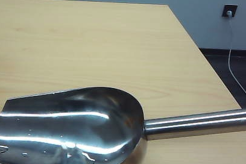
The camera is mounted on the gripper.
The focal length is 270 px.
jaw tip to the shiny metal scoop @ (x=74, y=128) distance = 21 cm
